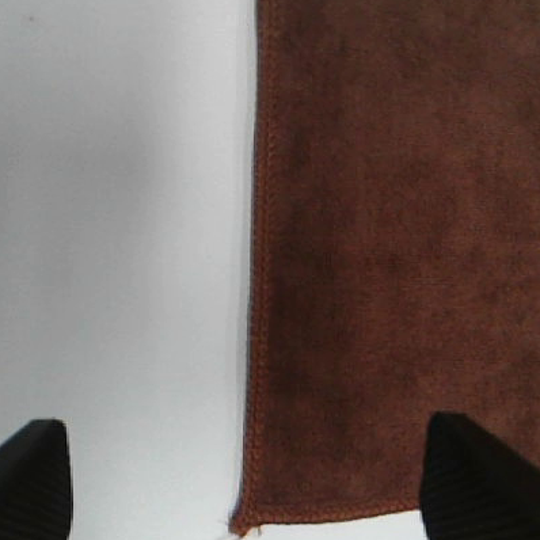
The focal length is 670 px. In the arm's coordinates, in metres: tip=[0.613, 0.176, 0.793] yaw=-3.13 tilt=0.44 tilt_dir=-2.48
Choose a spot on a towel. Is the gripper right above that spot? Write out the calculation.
Towel: at (464, 238)
Spot straight below the gripper: (153, 378)
Error right in the picture ≈ 0.102 m
Error up in the picture ≈ 0.039 m
Picture right, in the arm's axes = (cos(yaw), sin(yaw)) = (cos(-3.13), sin(-3.13)) = (-1.000, -0.012)
Picture up, in the arm's axes = (-sin(yaw), cos(yaw)) = (0.012, -1.000)
Move = error right × picture right + error up × picture up = 0.102 × (-1.000, -0.012) + 0.039 × (0.012, -1.000) = (-0.102, -0.040) m
Goal = tip + move = (0.613, 0.176) + (-0.102, -0.040) = (0.511, 0.136) m
Length of the move = √((-0.102)² + (-0.040)²) = 0.110 m
Lined up (within 0.02 m)? 0.110 ≥ 0.02, so no
